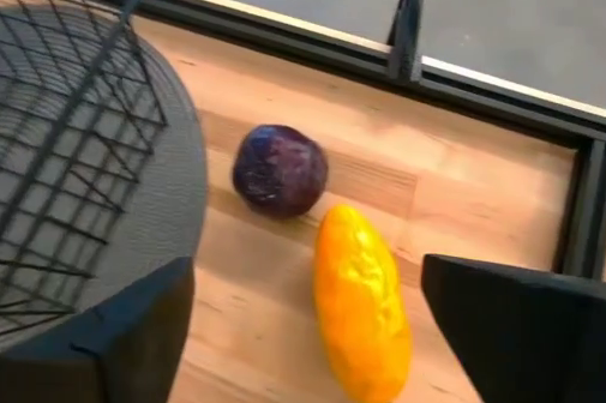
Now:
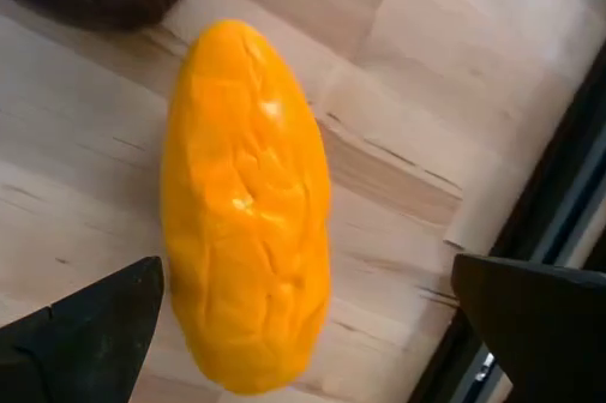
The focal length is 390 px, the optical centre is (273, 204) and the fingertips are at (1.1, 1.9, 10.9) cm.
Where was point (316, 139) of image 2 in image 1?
[387, 251]
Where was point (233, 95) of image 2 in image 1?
[347, 231]
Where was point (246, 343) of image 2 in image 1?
[365, 342]
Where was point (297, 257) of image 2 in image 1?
[383, 302]
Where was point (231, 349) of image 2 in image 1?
[358, 347]
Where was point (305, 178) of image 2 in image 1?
[382, 266]
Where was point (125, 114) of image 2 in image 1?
[292, 257]
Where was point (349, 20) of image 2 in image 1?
[400, 200]
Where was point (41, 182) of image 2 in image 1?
[249, 293]
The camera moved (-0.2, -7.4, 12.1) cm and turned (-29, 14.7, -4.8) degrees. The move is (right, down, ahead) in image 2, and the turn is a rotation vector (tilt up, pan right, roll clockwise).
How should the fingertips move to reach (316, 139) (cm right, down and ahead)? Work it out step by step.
Same point in image 1: (387, 251)
Lens distortion: small
With the camera's turn undone = (387, 251) rotated by (29, -14.7, 4.8) degrees = (290, 52)
Parallax in y = 52 - 139 = -87 px
Pixels from centre = 52 - 204 = -152 px
Depth = (focal length * move down - pixels from centre * move ahead) / parallax = (390 * (-7.4) - (-152) * 12.1) / (-87) = (-2886 - (-1839.2)) / (-87) = -1046.8 / (-87) = 12.0 cm
Right of the camera = (x - centre x) * depth / focal length = (316 - 273) * 12.0 / 390 = 1.3 cm
Down from the camera = (y - centre y) * depth / focal length = (139 - 204) * 12.0 / 390 = -2.0 cm
From the fingertips = (right, down, depth) - fingertips = (1.3, -2.0, 12.0) - (1.1, 1.9, 10.9) = (0.2, -3.9, 1.1) cm
If I closed now, would that point be between the fingertips? no
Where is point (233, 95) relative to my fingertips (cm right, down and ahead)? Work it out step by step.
Same point in image 1: (347, 231)
Lens distortion: small
With the camera's turn undone = (347, 231) rotated by (29, -14.7, 4.8) degrees = (252, 25)
Parallax in y = 25 - 95 = -70 px
Pixels from centre = 25 - 204 = -179 px
Depth = (focal length * move down - pixels from centre * move ahead) / parallax = (390 * (-7.4) - (-179) * 12.1) / (-70) = (-2886 - (-2165.9)) / (-70) = -720.1 / (-70) = 10.3 cm
Right of the camera = (x - centre x) * depth / focal length = (233 - 273) * 10.3 / 390 = -1.1 cm
Down from the camera = (y - centre y) * depth / focal length = (95 - 204) * 10.3 / 390 = -2.9 cm
From the fingertips = (right, down, depth) - fingertips = (-1.1, -2.9, 10.3) - (1.1, 1.9, 10.9) = (-2.2, -4.8, -0.6) cm
If I closed now, would that point be between the fingertips? no
